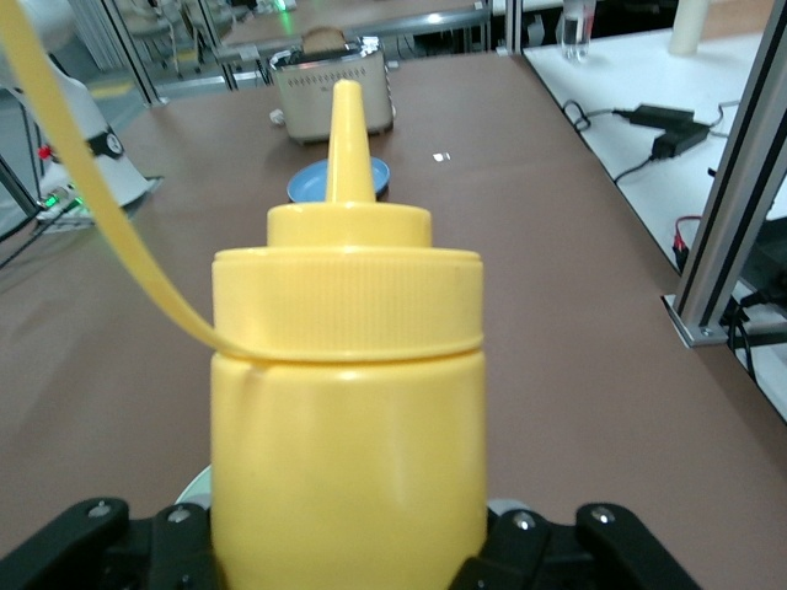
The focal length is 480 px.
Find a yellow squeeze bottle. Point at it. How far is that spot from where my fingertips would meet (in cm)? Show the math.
Where the fingertips would meet: pixel (365, 470), depth ≈ 16.4 cm
Yellow squeeze bottle: pixel (348, 482), depth ≈ 7.9 cm
Ahead = object depth − fingertip depth = 7.9 − 16.4 = -8.5 cm
Right of the fingertips ≈ 0.3 cm
Down from the fingertips ≈ -2.9 cm
Distance = √(ahead² + right² + down²) = √((-8.5)² + 0.3² + (-2.9)²) = 9.0 cm
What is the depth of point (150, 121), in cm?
142.9
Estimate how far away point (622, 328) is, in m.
0.576
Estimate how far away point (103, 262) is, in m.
0.853
